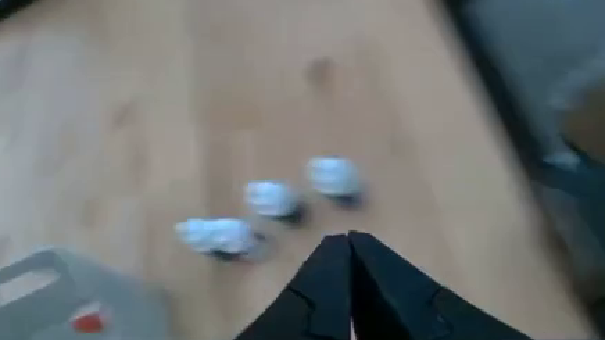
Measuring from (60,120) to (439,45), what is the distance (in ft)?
1.073

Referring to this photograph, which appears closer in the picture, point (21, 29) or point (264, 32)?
point (264, 32)

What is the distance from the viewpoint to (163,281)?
293 mm

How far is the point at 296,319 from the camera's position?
0.065m

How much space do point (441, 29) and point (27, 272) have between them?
11.03 inches

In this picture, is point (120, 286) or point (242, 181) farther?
point (242, 181)

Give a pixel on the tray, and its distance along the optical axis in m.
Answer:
(7, 307), 0.262 m

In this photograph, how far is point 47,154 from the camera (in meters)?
0.388

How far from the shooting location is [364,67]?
301 millimetres

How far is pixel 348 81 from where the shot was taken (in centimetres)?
30.0

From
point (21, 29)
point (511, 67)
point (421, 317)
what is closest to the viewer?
point (421, 317)

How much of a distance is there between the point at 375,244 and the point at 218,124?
24.9cm

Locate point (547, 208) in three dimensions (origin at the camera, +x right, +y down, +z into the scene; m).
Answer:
(0.123, 0.019, 0.225)

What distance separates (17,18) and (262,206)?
0.441 m

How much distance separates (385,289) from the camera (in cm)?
7.5

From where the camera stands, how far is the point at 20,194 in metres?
0.381

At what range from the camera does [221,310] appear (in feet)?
0.883

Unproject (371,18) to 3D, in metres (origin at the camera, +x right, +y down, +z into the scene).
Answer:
(0.048, -0.106, 0.315)
